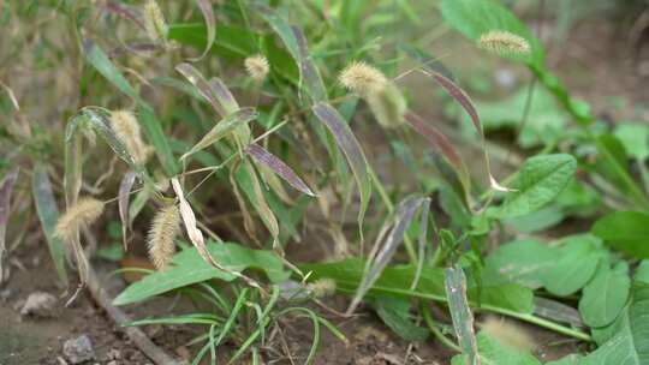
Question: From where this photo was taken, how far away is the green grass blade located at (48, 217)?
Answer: around 742 millimeters

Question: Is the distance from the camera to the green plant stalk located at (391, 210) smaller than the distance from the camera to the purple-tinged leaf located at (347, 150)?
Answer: no

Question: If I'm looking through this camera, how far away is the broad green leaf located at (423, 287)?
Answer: around 750 millimeters

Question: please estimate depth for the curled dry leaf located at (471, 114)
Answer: around 699 millimeters

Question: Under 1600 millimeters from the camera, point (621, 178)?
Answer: yes

